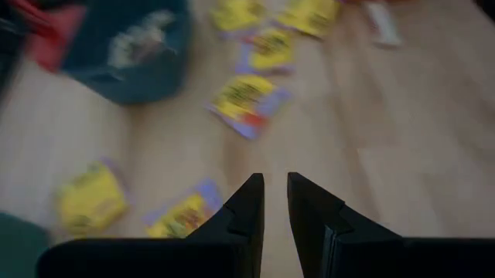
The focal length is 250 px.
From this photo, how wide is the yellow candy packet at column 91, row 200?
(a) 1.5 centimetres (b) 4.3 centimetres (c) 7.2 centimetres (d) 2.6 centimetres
(c)
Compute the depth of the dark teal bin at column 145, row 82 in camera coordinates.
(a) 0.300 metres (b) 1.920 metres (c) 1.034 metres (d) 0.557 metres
(a)
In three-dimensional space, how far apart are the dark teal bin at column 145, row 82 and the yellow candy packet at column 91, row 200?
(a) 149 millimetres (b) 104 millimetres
(a)
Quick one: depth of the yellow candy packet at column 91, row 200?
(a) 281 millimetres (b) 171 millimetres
(a)
